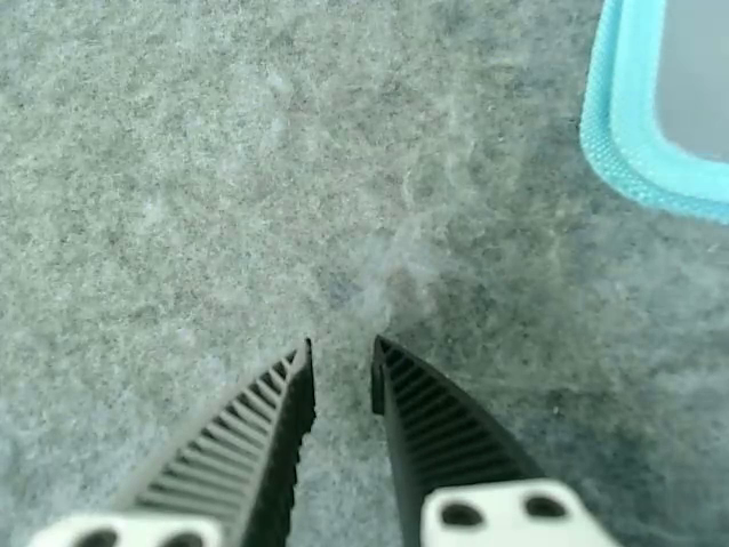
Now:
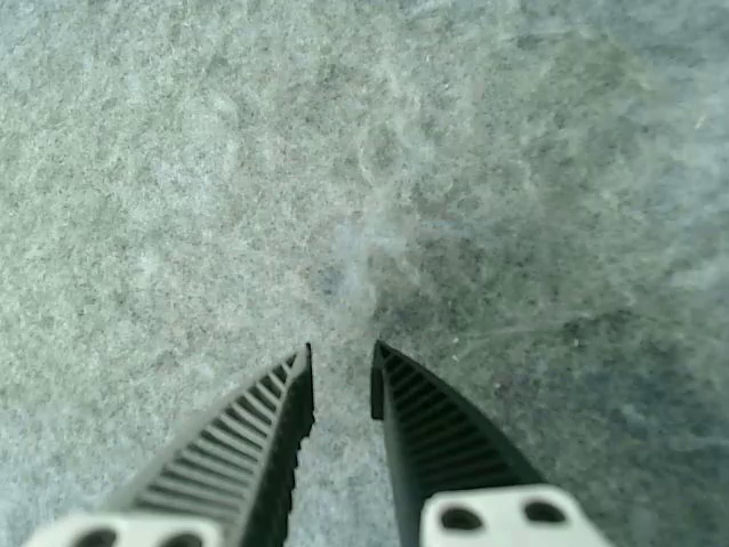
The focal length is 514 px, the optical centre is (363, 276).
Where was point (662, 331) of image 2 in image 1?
[634, 421]
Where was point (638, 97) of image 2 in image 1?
[666, 210]
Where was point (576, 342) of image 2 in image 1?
[556, 409]
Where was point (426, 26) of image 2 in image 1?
[498, 79]
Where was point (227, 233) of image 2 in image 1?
[247, 207]
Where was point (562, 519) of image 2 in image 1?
on the gripper
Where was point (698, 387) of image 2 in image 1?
[651, 479]
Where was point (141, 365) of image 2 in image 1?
[116, 312]
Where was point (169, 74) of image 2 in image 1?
[229, 33]
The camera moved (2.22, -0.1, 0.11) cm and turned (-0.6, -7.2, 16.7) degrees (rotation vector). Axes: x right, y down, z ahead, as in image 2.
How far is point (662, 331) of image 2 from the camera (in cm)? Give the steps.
Same point in image 1: (634, 421)
Lens distortion: small
With the camera's turn undone = (634, 421) rotated by (0.6, 7.2, -16.7) degrees = (755, 327)
Parallax in x = 755 - 662 = 93 px
Pixels from centre = 755 - 363 = 392 px
Depth = (focal length · move right - pixels from centre · move ahead) / parallax = (514 · 2.22 - 392 · 0.11) / 93 = (1141.08 - 43.12) / 93 = 1097.96 / 93 = 11.8 cm
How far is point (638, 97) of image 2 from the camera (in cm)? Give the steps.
Same point in image 1: (666, 210)
Lens distortion: small
With the camera's turn undone = (666, 210) rotated by (0.6, 7.2, -16.7) degrees = (724, 97)
Parallax in x = 724 - 638 = 86 px
Pixels from centre = 724 - 363 = 361 px
Depth = (focal length · move right - pixels from centre · move ahead) / parallax = (514 · 2.22 - 361 · 0.11) / 86 = (1141.08 - 39.71) / 86 = 1101.37 / 86 = 12.8 cm
